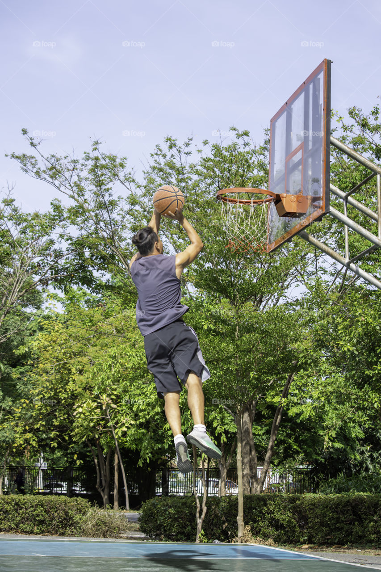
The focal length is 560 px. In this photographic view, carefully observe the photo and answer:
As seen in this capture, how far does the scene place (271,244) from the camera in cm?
880

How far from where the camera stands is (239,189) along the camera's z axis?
804cm

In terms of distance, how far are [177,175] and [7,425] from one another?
1144 centimetres

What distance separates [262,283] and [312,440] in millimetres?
12494

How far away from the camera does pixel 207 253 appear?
509 inches

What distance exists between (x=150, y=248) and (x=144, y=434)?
1472 cm

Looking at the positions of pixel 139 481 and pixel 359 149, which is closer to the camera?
pixel 359 149

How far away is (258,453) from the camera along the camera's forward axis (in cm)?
2506

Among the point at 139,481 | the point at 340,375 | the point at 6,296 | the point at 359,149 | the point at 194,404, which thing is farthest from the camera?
the point at 139,481

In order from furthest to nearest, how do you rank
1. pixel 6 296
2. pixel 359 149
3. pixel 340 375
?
pixel 6 296 > pixel 359 149 > pixel 340 375

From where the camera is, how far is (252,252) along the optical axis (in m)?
12.2

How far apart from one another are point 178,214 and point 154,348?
4.20 ft

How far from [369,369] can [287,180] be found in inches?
202

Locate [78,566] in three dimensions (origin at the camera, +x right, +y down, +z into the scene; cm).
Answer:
(-81, 204, 405)

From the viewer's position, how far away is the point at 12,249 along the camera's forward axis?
2511 centimetres

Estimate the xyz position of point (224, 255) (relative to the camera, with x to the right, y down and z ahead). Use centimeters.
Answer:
(78, -70, 1281)

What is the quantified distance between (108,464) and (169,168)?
12951 millimetres

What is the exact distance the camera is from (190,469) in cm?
449

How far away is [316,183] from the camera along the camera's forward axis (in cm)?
707

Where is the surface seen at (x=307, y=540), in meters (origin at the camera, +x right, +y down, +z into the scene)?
(2.75, 5.94, 13.03)

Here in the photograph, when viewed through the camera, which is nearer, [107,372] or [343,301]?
[343,301]

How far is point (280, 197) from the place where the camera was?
7.99 meters

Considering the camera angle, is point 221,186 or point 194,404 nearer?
point 194,404
